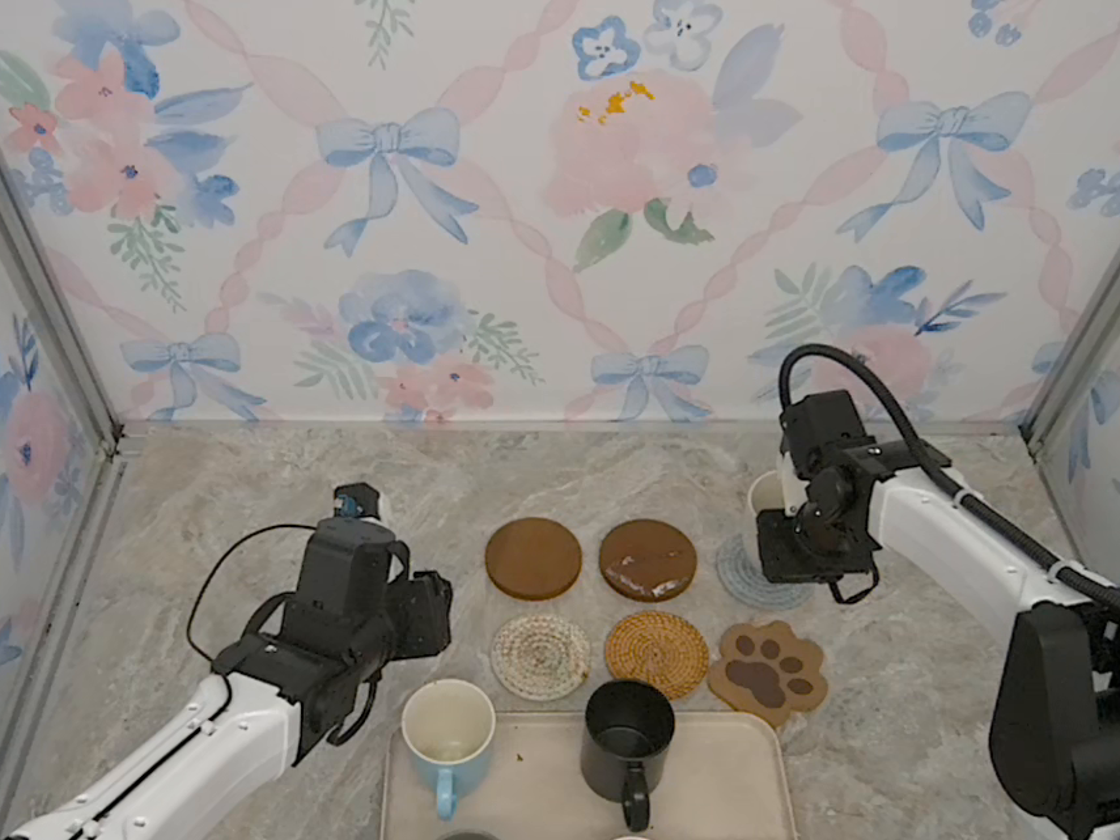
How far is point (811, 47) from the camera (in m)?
0.908
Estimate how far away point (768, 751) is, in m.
0.949
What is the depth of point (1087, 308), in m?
1.122
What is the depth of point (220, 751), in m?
0.549
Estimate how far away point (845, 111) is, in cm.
95.2
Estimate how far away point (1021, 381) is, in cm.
121.7
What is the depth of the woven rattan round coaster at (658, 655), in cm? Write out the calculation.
Edges: (606, 655), (709, 655)
Physical span ≈ 10.9 cm
Span in the image = 709 − 606 = 103 px
Focal length ≈ 980 px
Distance = focal length × physical span / span in the image = 980 × 10.9 / 103 = 103.7 cm
